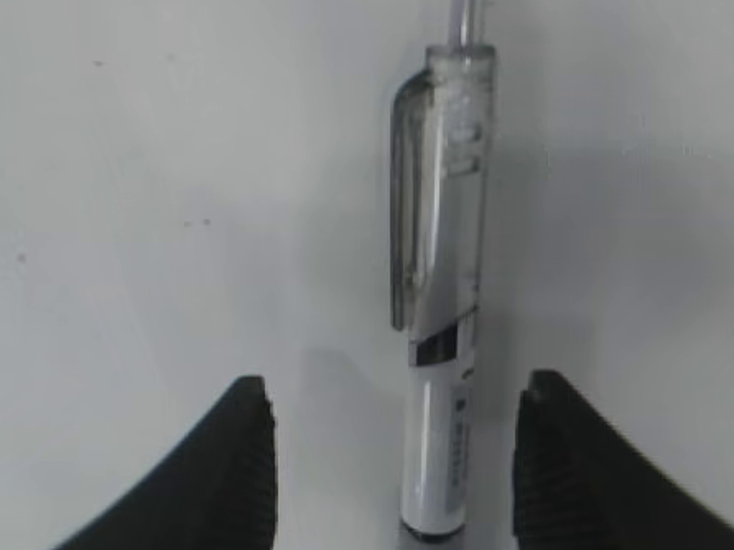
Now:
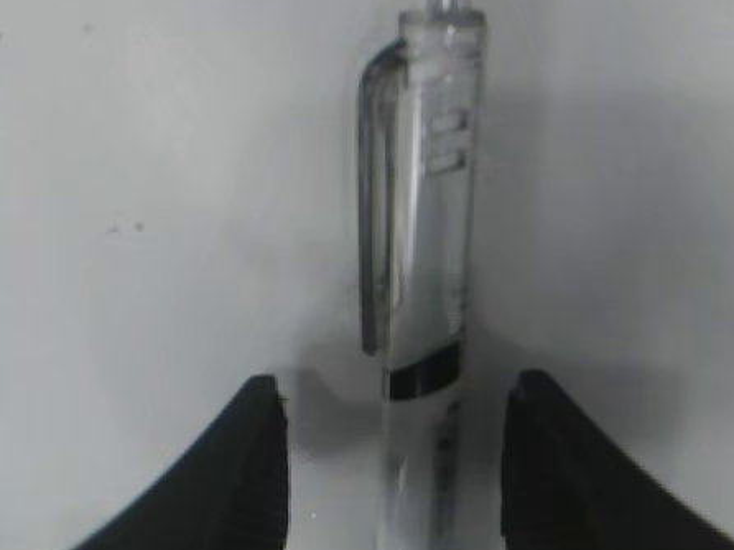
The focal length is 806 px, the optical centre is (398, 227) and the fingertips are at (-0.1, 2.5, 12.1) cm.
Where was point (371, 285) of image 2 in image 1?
[400, 272]
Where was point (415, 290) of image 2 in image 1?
[437, 273]
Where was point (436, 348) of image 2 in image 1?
[454, 321]
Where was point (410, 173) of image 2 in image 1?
[434, 176]
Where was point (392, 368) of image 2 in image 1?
[417, 339]
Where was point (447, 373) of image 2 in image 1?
[463, 343]
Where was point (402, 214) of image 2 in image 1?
[427, 210]
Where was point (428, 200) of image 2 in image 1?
[448, 197]
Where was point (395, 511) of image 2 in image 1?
[418, 463]
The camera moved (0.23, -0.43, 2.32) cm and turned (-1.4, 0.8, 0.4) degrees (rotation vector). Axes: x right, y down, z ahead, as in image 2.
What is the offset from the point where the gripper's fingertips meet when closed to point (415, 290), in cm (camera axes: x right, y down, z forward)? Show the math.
Same point in image 1: (437, 273)
Lens distortion: small
With the camera's turn undone = (437, 273) rotated by (1.4, -0.8, -0.4) degrees = (426, 253)
Shift in y = 253 - 290 = -37 px
Pixels from centre = 253 - 227 = 26 px
Depth = (focal length * move down - pixels from centre * move ahead) / shift = (806 * (-0.43) - 26 * 2.32) / (-37) = (-346.58 - 60.32) / (-37) = -406.9 / (-37) = 11.0 cm
Right of the camera = (x - centre x) * depth / focal length = (415 - 398) * 11.0 / 806 = 0.2 cm
Down from the camera = (y - centre y) * depth / focal length = (290 - 227) * 11.0 / 806 = 0.9 cm
From the fingertips = (right, down, depth) - fingertips = (0.2, 0.9, 11.0) - (-0.1, 2.5, 12.1) = (0.3, -1.6, -1.1) cm
Is that point where the fingertips would close? no
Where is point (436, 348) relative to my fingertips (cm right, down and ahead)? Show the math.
Same point in image 1: (454, 321)
Lens distortion: small
With the camera's turn undone = (454, 321) rotated by (1.4, -0.8, -0.4) degrees = (443, 301)
Shift in y = 301 - 348 = -47 px
Pixels from centre = 301 - 227 = 74 px
Depth = (focal length * move down - pixels from centre * move ahead) / shift = (806 * (-0.43) - 74 * 2.32) / (-47) = (-346.58 - 171.68) / (-47) = -518.26 / (-47) = 11.0 cm
Right of the camera = (x - centre x) * depth / focal length = (436 - 398) * 11.0 / 806 = 0.5 cm
Down from the camera = (y - centre y) * depth / focal length = (348 - 227) * 11.0 / 806 = 1.7 cm
From the fingertips = (right, down, depth) - fingertips = (0.5, 1.7, 11.0) - (-0.1, 2.5, 12.1) = (0.6, -0.8, -1.1) cm
Is that point where the fingertips would close? maybe
